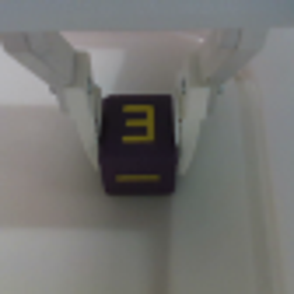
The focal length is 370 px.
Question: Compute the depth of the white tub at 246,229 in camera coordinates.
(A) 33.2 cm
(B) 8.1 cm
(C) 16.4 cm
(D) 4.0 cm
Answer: C

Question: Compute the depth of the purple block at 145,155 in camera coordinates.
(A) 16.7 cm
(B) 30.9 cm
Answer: A

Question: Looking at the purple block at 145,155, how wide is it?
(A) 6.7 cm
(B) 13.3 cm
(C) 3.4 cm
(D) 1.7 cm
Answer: C

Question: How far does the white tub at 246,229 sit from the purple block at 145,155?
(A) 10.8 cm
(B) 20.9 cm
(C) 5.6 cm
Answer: C

